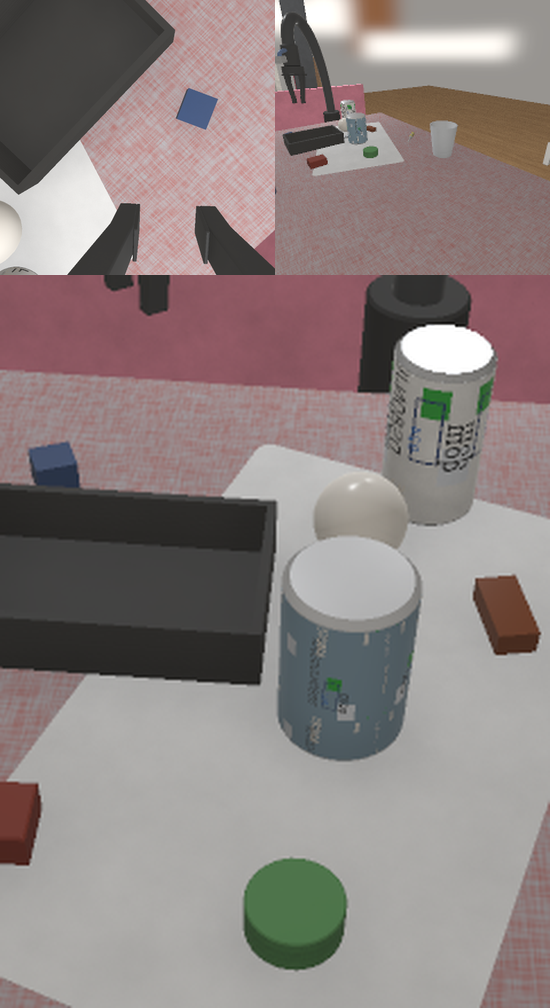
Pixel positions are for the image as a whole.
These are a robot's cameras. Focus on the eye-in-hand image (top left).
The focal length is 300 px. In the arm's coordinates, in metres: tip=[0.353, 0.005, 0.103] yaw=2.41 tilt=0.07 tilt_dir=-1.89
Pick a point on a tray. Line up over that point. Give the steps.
Tray: at (49, 76)
Going straight down, the gripper lands at: (164, 169)
Gap right in the picture ≈ -0.114 m
Gap up in the picture ≈ 0.086 m
Picture right, in the arm's axes = (cos(yaw), sin(yaw)) = (cos(2.41), sin(2.41)) = (-0.744, 0.668)
Picture up, in the arm's axes = (-sin(yaw), cos(yaw)) = (-0.668, -0.744)
Move = gap right × picture right + gap up × picture up = -0.114 × (-0.744, 0.668) + 0.086 × (-0.668, -0.744) = (0.027, -0.140) m
Target = tip + move = (0.353, 0.005) + (0.027, -0.140) = (0.380, -0.135) m
Length of the move = √(0.027² + (-0.140)²) = 0.143 m
Lined up before moving (within 0.02 m)? 0.143 ≥ 0.02, so no
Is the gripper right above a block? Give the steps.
Block: at (197, 108)
Going straight down, the gripper lands at: (164, 169)
Gap right in the picture ≈ 0.026 m
Gap up in the picture ≈ 0.060 m
Picture right, in the arm's axes = (cos(yaw), sin(yaw)) = (cos(2.41), sin(2.41)) = (-0.744, 0.668)
Picture up, in the arm's axes = (-sin(yaw), cos(yaw)) = (-0.668, -0.744)
Move = gap right × picture right + gap up × picture up = 0.026 × (-0.744, 0.668) + 0.060 × (-0.668, -0.744) = (-0.059, -0.027) m
Target = tip + move = (0.353, 0.005) + (-0.059, -0.027) = (0.294, -0.022) m
Length of the move = √((-0.059)² + (-0.027)²) = 0.065 m
Lined up (within 0.02 m)? 0.065 ≥ 0.02, so no
